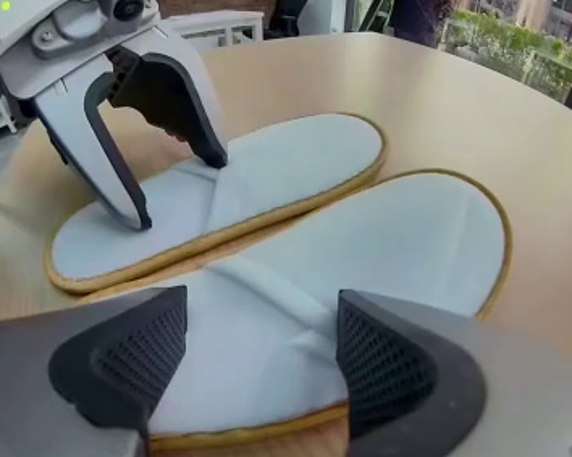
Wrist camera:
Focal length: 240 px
How distant is the spot at pixel (475, 73) from the spot at pixel (333, 338) (centimetres)? Number only.
Answer:
66.7
How far into the scene is the spot at pixel (429, 88), counting from the camera (centimetres)? Number only.
Answer:
33.2
Depth comparison between the spot at pixel (432, 81) and the spot at pixel (333, 338): which is farther?
Answer:
spot at pixel (432, 81)
What's the depth to the spot at pixel (404, 79) (centimetres)? Number only.
Answer:
34.8
Distance from camera: which is greater, the spot at pixel (475, 73) or the spot at pixel (354, 7)?
Answer:
spot at pixel (354, 7)
